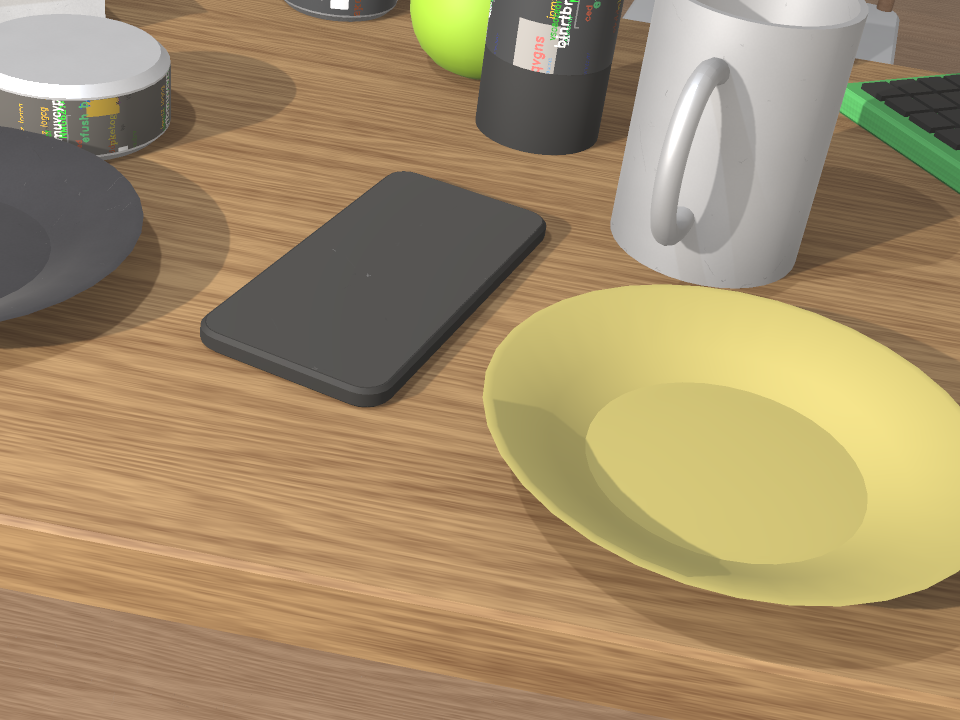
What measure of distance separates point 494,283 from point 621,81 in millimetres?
239

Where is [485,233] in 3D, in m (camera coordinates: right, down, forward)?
(0.002, -0.051, 0.553)

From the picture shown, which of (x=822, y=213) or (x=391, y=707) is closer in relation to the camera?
(x=822, y=213)

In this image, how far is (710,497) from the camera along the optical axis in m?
0.437

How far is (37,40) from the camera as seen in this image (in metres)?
0.588

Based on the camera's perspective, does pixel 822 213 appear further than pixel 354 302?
Yes

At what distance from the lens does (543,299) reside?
0.532m

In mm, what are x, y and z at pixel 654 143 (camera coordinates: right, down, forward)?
(69, -85, 540)

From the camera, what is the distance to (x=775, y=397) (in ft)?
1.600

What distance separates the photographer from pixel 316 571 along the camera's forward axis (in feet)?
1.291

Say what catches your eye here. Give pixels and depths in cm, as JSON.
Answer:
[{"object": "can", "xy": [84, 82], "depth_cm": 56.0}, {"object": "plate", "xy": [732, 443], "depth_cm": 46.3}]

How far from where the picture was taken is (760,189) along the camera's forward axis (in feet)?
1.745

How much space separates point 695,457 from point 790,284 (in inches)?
5.55

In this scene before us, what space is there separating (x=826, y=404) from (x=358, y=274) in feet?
0.582

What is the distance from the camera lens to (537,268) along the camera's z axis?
551 mm

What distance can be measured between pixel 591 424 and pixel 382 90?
27.8 cm

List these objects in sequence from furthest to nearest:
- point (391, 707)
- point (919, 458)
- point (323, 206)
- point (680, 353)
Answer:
point (391, 707) > point (323, 206) > point (680, 353) > point (919, 458)

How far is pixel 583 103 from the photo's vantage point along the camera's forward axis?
2.065 ft
